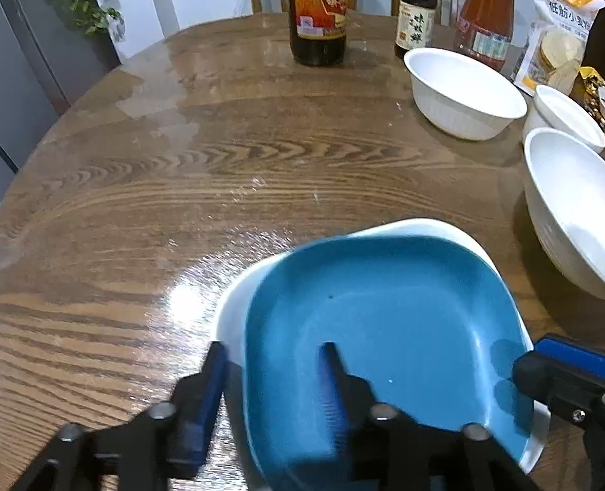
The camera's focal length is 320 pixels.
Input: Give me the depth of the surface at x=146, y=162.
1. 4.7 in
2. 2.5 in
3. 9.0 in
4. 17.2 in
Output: 3.
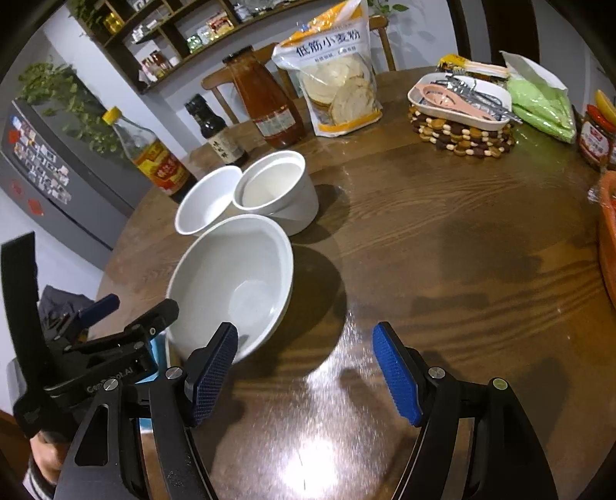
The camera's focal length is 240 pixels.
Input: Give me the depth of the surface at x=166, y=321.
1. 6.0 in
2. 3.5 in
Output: 1.
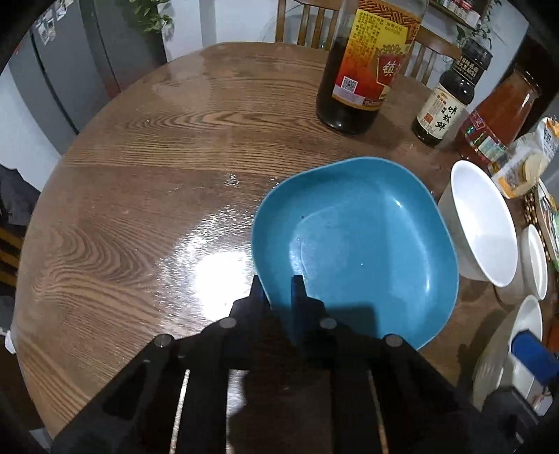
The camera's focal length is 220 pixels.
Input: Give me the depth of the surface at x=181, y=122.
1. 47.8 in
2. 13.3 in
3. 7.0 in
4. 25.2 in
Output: 3.
